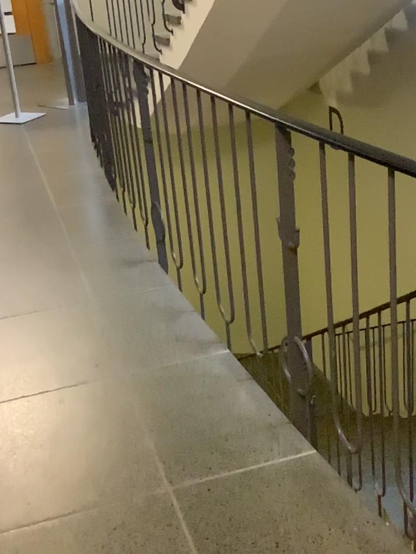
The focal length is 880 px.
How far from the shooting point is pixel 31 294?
3667 mm

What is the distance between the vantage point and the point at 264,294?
8.83ft

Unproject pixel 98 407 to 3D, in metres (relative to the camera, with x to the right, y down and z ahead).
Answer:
(-0.34, 0.40, 2.78)

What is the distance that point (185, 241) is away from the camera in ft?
10.8

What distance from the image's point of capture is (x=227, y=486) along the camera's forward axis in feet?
7.67

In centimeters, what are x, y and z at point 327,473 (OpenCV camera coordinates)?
(31, 52, 235)

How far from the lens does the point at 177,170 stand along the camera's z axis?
3.24 metres

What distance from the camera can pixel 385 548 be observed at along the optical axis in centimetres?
204

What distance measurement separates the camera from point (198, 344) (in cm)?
313

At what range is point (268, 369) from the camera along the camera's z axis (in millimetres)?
2871

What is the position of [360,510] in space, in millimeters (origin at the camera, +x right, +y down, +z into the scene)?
(374, 573, 2182)

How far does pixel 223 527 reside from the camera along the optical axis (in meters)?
2.18
